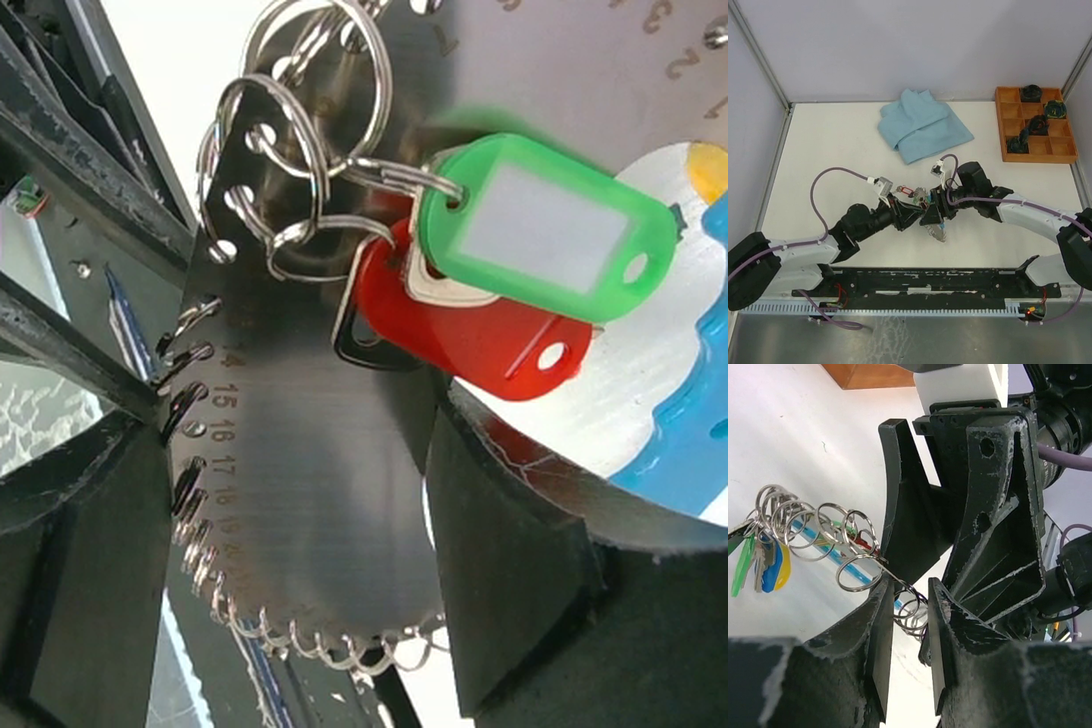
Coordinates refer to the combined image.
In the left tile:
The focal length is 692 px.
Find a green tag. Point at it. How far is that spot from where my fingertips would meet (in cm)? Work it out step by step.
Where the fingertips would meet: pixel (304, 384), depth: about 14.9 cm
Green tag: pixel (552, 227), depth: about 10.3 cm
Forward = object depth - fingertip depth = 10.3 - 14.9 = -4.6 cm
Right of the fingertips: about 3.8 cm
Down from the fingertips: about -2.9 cm
Straight-line distance = sqrt(forward^2 + right^2 + down^2) = sqrt((-4.6)^2 + 3.8^2 + (-2.9)^2) = 6.6 cm
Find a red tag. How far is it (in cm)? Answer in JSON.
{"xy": [491, 347], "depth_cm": 11.4}
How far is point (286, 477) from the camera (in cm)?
12.7
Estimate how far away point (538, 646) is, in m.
0.074
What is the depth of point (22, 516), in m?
0.073
